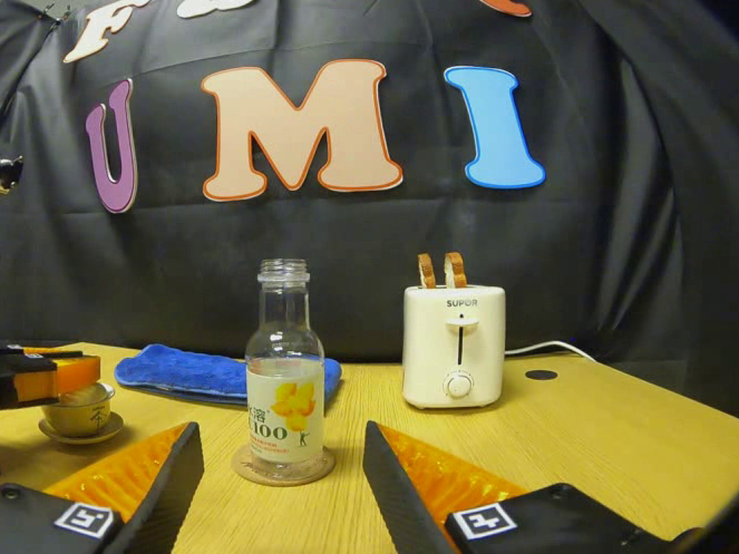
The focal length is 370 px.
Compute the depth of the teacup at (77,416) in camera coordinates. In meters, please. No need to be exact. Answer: 0.23 m
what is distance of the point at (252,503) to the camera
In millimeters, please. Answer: 224 mm
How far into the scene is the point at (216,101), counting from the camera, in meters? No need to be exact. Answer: 0.61 m
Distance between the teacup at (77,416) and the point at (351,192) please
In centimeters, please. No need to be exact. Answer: 58 cm
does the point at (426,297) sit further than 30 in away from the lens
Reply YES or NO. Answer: NO
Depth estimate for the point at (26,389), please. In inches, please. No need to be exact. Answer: 7 in
